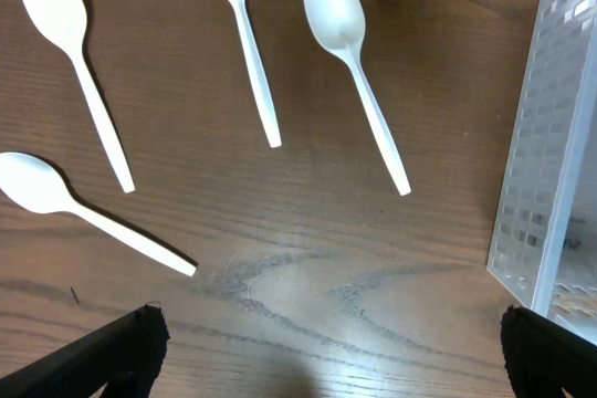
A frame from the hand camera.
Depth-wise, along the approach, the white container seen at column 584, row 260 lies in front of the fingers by 155 millimeters.
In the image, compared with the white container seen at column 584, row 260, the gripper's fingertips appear lower.
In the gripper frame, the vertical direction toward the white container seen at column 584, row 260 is down.
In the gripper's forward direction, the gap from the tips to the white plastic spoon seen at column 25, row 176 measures 172 millimeters.
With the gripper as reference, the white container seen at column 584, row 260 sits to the right.
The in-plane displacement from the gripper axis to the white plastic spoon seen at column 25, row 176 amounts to 224 millimeters left and 28 millimeters down.
